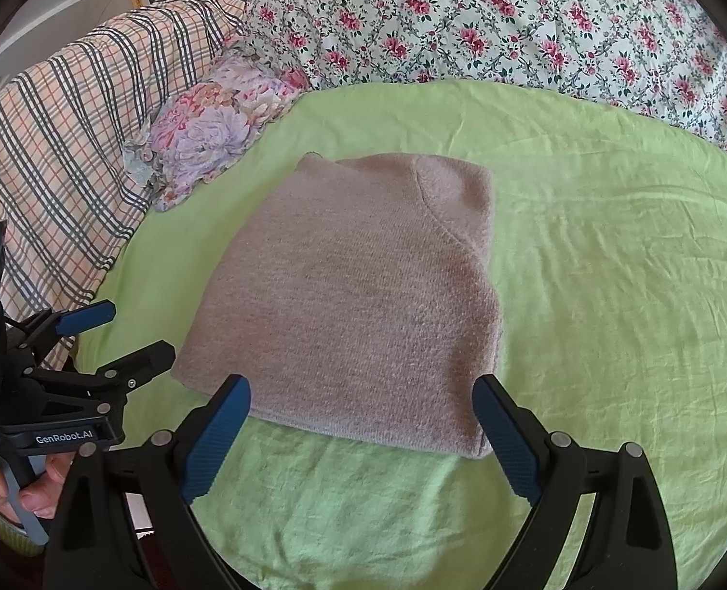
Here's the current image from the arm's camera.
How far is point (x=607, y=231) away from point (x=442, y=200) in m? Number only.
0.190
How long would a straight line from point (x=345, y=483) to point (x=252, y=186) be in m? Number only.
0.428
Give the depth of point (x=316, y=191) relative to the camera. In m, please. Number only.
0.281
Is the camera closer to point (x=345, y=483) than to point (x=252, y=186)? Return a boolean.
true
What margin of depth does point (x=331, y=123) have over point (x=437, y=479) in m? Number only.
0.320
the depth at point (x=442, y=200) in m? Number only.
0.244
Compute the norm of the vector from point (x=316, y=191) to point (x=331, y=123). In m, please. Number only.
0.285
